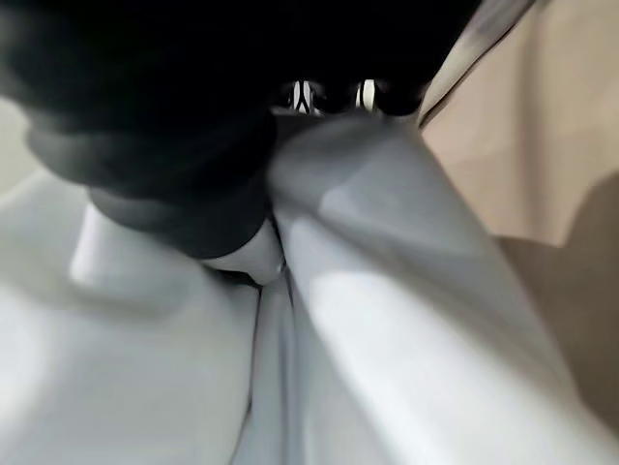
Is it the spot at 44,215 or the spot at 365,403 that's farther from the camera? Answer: The spot at 44,215 is deeper.
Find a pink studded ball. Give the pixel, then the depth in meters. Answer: I don't see a pink studded ball.
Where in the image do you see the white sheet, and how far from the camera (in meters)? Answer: 387,291, 0.08 m
